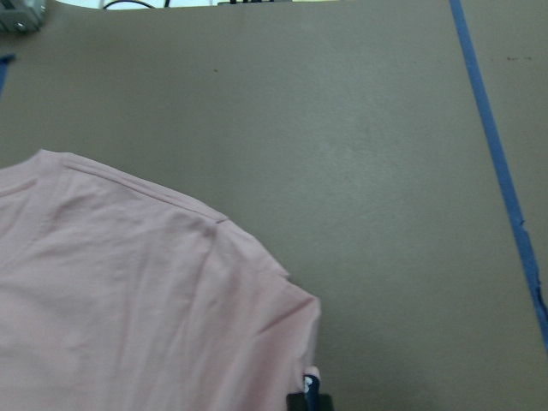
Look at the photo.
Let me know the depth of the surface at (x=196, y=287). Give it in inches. 10.3 inches
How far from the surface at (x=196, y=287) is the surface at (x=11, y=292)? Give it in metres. 0.124 metres
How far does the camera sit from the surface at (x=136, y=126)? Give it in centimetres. 31.6 centimetres
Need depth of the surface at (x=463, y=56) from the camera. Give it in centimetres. 33.6 centimetres
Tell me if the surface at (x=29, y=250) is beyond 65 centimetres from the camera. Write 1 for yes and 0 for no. 0
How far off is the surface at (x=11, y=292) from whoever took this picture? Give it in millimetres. 263 millimetres
